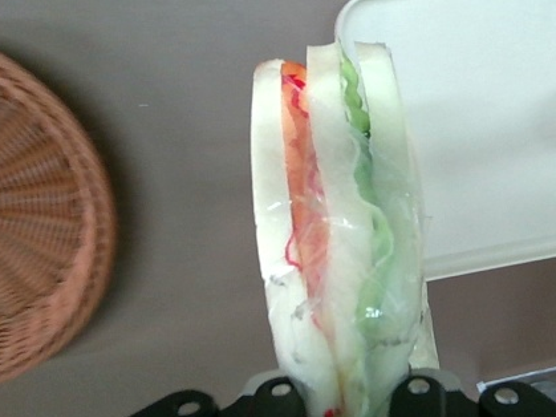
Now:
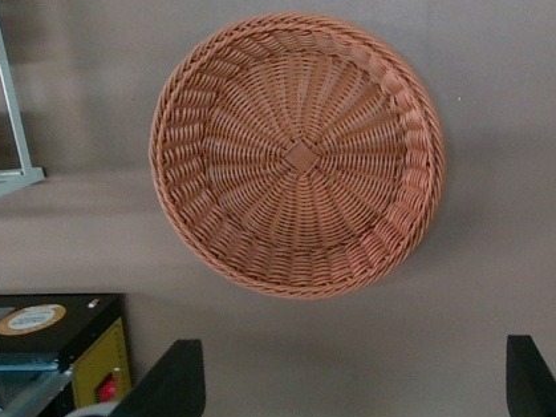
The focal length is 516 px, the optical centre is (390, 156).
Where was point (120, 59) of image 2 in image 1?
out of view
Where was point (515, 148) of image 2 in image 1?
[230, 155]
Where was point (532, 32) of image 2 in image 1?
[217, 8]
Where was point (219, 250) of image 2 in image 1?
out of view
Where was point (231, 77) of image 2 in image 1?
out of view
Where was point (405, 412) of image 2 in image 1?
out of view
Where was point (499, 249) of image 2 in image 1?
[240, 282]
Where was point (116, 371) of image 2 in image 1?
out of view
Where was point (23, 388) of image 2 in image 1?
out of view
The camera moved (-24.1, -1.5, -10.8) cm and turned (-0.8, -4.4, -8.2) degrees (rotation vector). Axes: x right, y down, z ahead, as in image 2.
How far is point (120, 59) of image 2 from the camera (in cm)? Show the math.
Match in image 1: out of view, so can't triangulate
Depth ≈ 54.8 cm
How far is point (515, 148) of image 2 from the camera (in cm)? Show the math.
Match in image 1: (230, 155)
Lens distortion: small
Corrected for the turn = (230, 155) rotated by (0.8, 4.4, 8.2) degrees = (275, 128)
Parallax in x = 275 - 515 = -240 px
Pixels from centre = 275 - 390 = -115 px
Depth = (focal length · move right - pixels from centre · move ahead) / parallax = (516 · (-24.1) - (-115) · (-10.8)) / (-240) = (-12435.6 - 1242) / (-240) = -13677.6 / (-240) = 57.0 cm
